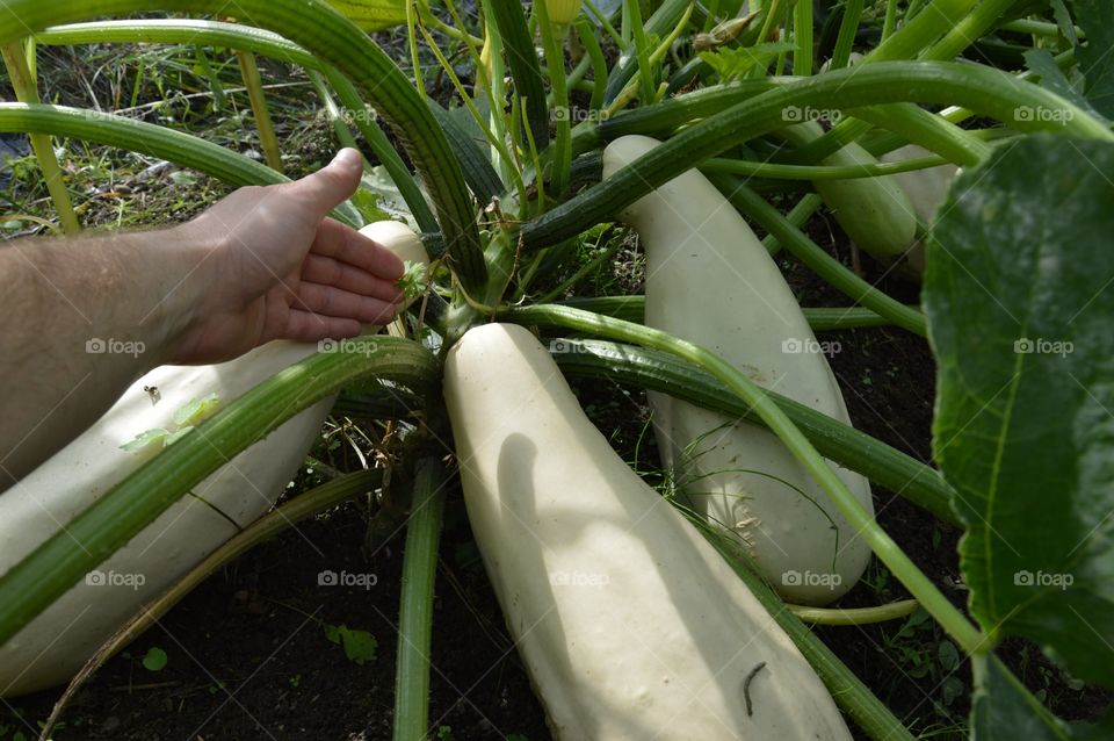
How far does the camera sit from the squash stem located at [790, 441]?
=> 38.8 inches, roughly.
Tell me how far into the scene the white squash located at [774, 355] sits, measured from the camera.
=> Somewhere near 46.9 inches.
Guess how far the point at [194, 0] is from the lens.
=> Roughly 37.4 inches from the viewpoint.
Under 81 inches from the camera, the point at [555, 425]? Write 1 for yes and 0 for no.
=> 1
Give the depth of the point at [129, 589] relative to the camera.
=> 43.5 inches.
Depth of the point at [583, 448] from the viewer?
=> 43.2 inches or so.
